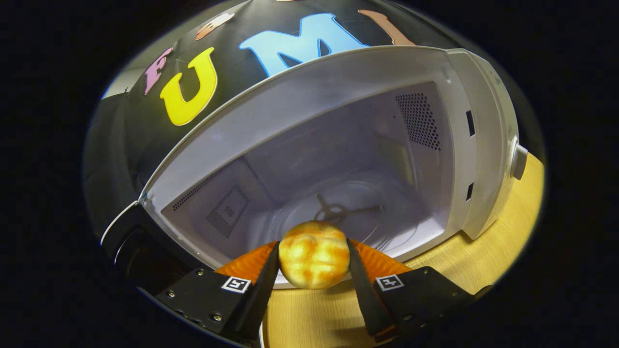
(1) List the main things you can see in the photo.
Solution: open microwave, bread bun, gripper fingers, colourful letters, wooden surface
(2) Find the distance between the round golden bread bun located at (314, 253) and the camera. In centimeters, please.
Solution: 10.7 centimetres
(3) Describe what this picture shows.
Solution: A gripper holds a round golden bun in front of an open, empty white microwave on a wooden surface, with colourful letters on the dark backdrop behind it.
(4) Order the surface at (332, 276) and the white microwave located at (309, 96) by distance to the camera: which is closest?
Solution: the white microwave located at (309, 96)
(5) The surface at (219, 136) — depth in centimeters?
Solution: 7.8 centimetres
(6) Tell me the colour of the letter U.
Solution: yellow
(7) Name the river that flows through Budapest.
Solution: The Danube flows through Budapest.
